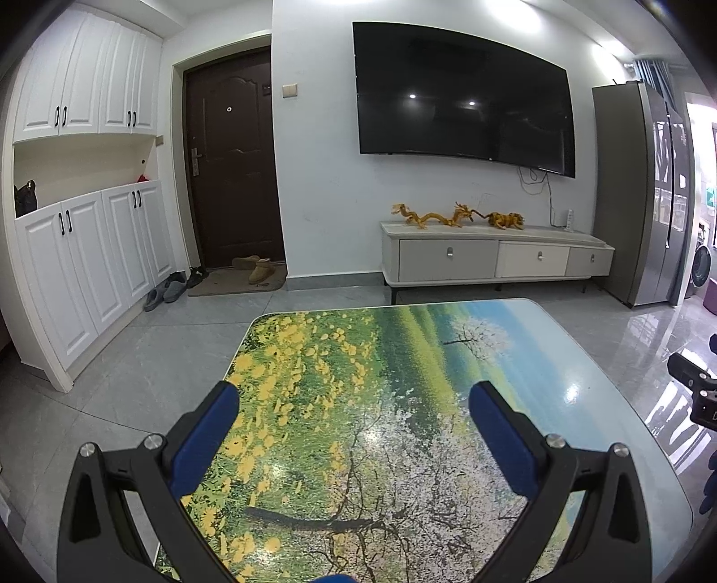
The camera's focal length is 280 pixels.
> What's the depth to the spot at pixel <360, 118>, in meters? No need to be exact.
approximately 1.2 m
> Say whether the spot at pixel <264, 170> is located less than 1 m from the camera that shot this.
no
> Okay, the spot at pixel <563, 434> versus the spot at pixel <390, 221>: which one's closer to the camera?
the spot at pixel <563, 434>
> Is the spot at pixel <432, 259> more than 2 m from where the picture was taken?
no
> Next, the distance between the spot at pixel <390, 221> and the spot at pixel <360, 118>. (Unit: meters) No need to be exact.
approximately 0.6 m
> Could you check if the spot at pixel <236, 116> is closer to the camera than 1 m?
no
